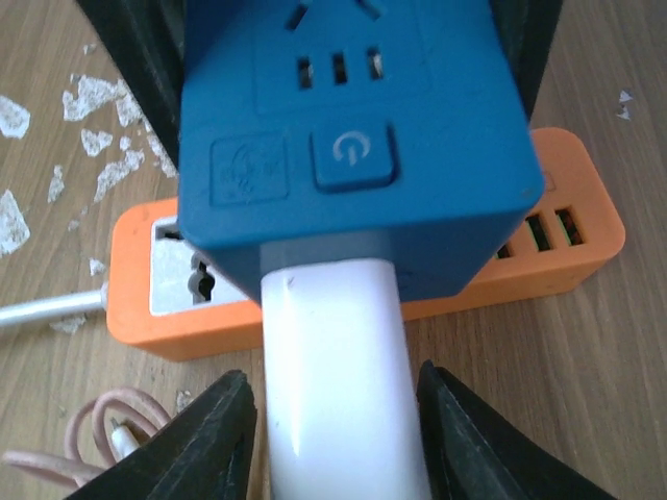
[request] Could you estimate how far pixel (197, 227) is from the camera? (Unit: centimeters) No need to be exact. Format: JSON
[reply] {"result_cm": 6}
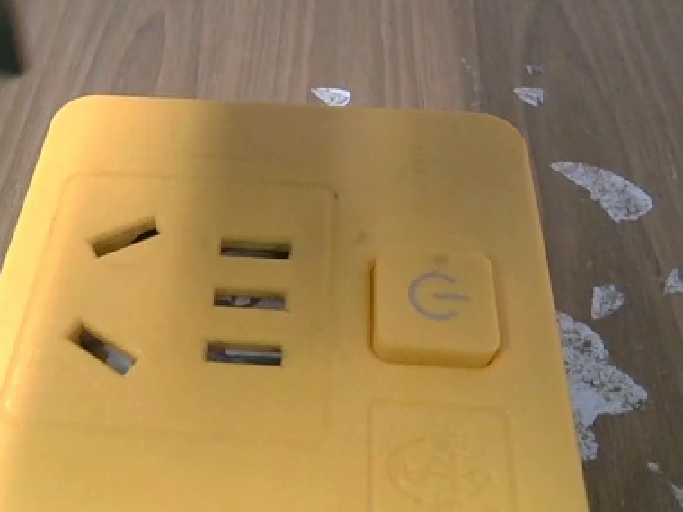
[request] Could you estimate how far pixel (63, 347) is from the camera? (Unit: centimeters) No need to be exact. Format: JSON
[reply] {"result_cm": 7}
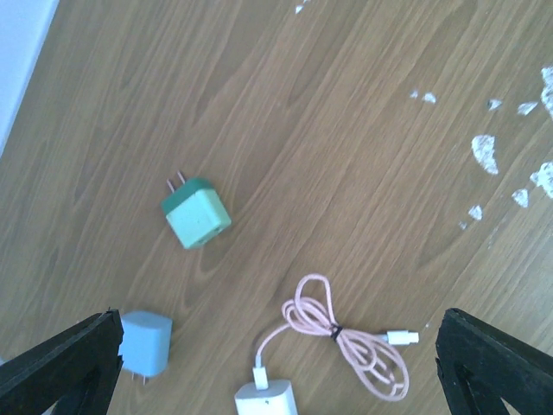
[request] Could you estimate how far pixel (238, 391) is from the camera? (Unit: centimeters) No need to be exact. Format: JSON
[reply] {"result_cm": 28}
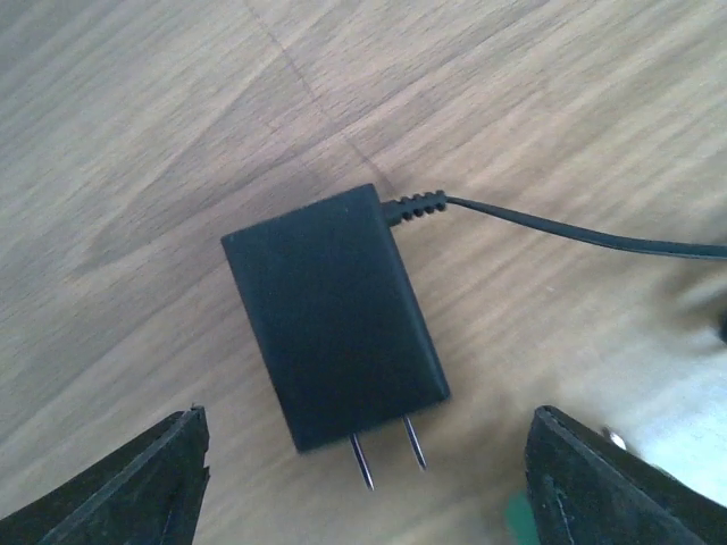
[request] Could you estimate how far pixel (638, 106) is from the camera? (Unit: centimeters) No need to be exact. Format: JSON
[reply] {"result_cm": 11}
